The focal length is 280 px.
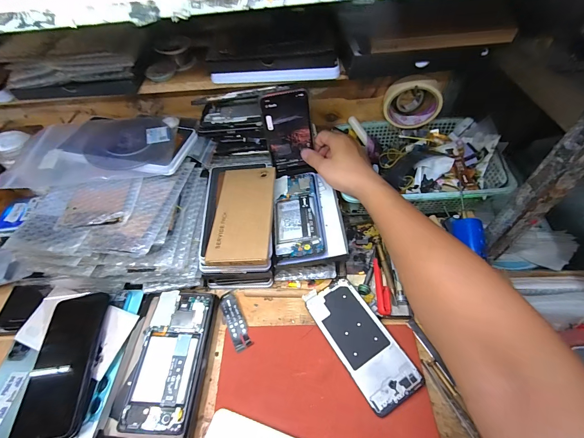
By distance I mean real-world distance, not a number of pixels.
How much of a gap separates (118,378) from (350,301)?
0.308 m

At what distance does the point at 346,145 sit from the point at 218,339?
13.05 inches

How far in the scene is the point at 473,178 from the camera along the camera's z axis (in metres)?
0.471

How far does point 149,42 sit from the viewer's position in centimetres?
40.2

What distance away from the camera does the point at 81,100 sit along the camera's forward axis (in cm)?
49.4

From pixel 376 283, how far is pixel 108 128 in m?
0.478

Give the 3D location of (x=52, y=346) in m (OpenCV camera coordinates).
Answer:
(-0.305, 0.162, 0.361)

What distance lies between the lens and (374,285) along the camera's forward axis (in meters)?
0.420

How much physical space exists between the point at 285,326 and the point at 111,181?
31.3 centimetres

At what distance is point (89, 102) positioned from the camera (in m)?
0.493

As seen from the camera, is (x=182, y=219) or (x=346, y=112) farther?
(x=346, y=112)

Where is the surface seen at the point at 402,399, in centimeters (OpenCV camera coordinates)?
(12.8, 21.0, 32.9)

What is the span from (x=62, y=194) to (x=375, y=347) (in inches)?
18.23

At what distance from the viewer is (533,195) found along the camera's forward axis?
330mm

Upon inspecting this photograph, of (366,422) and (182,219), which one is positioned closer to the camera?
(366,422)

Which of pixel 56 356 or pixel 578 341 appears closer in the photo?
pixel 56 356

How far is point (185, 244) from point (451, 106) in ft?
1.702

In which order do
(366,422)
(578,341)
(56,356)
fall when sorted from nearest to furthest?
(366,422) → (56,356) → (578,341)

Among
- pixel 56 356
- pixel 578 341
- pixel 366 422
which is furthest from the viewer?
pixel 578 341

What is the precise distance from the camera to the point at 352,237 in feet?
1.555

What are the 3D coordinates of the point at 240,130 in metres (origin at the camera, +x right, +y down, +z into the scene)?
(-0.083, -0.144, 0.459)

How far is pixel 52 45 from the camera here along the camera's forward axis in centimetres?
38.1

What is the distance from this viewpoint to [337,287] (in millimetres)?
404
